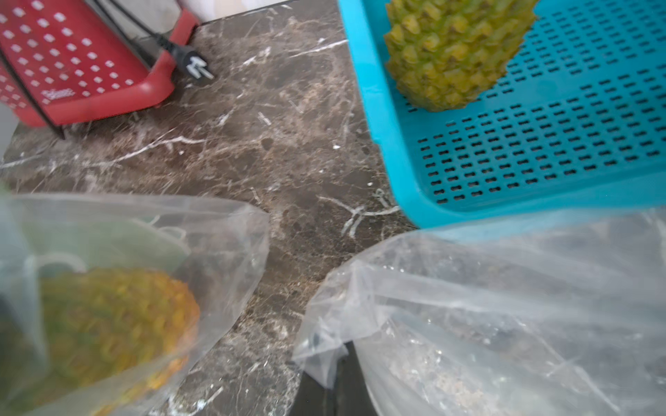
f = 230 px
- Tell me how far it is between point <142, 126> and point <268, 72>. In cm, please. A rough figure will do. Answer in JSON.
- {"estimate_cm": 20}
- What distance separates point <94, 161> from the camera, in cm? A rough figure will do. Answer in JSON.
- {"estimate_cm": 34}
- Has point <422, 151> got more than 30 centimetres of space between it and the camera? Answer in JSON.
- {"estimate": false}
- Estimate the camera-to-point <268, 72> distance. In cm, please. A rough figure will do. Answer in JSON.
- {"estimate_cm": 32}
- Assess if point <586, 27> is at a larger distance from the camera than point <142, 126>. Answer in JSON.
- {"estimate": false}
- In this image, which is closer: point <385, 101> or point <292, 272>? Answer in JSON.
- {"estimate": "point <385, 101>"}
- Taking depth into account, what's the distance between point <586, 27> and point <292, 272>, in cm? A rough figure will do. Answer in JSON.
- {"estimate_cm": 38}
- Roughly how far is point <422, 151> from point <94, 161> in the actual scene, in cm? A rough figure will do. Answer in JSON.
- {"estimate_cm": 45}
